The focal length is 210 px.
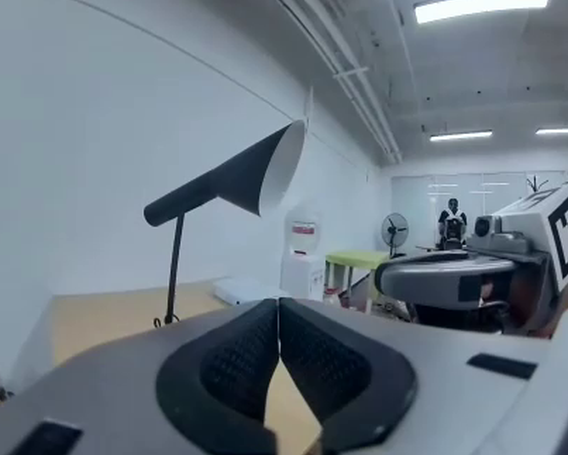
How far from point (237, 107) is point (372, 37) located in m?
2.55

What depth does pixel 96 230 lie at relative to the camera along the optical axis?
0.77 metres

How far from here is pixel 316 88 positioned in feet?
7.47

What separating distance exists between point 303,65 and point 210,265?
2.34 meters

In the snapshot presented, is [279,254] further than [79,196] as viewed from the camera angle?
Yes

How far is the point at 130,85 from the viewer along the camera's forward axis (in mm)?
759

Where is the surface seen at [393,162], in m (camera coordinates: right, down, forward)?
(2.716, -1.514, 4.728)

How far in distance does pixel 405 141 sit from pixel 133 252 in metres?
5.66

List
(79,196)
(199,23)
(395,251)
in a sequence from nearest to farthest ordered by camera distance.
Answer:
(79,196)
(199,23)
(395,251)

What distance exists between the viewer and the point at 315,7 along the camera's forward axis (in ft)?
3.50

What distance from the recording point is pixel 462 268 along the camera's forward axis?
0.14 metres

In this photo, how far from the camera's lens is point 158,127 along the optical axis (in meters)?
0.93

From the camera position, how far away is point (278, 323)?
4.38 inches

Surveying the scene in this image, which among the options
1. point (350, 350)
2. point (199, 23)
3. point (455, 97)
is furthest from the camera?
point (455, 97)

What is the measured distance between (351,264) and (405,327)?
8.354ft

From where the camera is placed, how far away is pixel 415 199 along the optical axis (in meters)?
4.53

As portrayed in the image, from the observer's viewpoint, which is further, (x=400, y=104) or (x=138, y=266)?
(x=400, y=104)

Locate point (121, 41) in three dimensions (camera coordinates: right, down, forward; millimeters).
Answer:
(-834, -921, 650)

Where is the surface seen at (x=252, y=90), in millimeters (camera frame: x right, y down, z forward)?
(-240, -1076, 1443)

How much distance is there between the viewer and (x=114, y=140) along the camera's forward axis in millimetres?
771

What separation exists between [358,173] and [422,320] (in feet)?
12.35

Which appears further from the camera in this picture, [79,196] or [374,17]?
[374,17]

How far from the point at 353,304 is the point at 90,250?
2967mm
